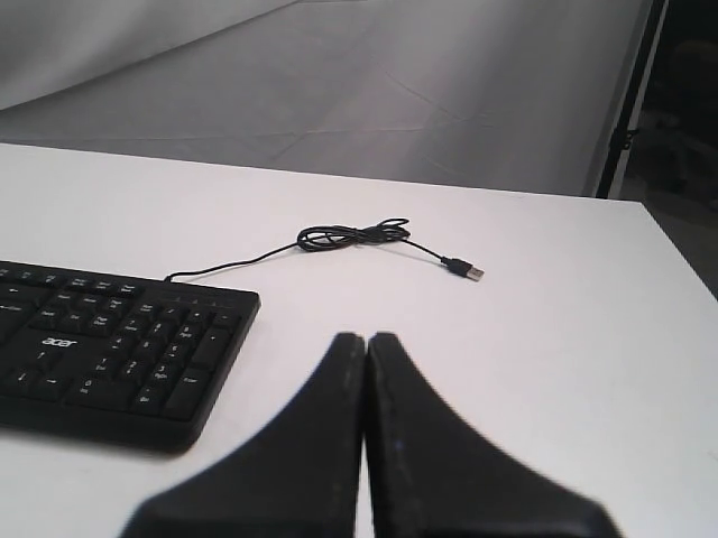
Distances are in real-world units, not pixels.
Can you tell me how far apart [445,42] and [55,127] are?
2.485 feet

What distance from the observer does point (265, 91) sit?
3.400ft

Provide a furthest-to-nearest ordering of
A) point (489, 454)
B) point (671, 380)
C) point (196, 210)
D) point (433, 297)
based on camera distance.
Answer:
point (196, 210)
point (433, 297)
point (671, 380)
point (489, 454)

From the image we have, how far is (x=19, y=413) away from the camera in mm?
329

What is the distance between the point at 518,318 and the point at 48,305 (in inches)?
14.11

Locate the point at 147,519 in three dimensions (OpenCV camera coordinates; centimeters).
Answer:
(-2.0, 2.5, 5.2)

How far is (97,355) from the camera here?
0.36 meters

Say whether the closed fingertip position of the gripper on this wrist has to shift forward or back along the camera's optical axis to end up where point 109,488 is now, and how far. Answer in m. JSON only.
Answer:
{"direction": "forward", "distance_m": 0.184}

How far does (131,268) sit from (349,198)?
247mm

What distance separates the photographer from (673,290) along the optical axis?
505 millimetres

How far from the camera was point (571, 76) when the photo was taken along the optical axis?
3.257ft

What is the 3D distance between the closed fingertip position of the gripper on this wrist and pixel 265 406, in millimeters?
257

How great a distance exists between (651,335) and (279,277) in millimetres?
309

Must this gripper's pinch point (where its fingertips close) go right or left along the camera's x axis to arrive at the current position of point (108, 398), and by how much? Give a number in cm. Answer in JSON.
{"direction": "left", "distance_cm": 15.1}

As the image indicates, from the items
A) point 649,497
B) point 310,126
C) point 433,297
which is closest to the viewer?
point 649,497

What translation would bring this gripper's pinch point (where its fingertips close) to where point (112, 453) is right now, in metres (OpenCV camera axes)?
(-0.143, 0.086, 0.202)

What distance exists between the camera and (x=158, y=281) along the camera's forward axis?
43.8 cm

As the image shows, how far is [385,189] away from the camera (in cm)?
65.3

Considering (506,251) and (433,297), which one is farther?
(506,251)

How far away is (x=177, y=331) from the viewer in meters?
0.39

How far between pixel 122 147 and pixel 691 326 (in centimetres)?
101.1

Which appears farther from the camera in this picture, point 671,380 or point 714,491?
point 671,380

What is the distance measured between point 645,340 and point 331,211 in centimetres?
32.0

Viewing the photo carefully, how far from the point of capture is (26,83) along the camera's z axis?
1.03 m

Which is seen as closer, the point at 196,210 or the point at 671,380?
the point at 671,380

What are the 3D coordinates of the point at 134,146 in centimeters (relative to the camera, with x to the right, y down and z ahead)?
(-44.1, -19.8, 109.7)

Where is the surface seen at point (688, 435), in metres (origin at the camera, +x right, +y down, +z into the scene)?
(0.213, 0.122, 0.360)
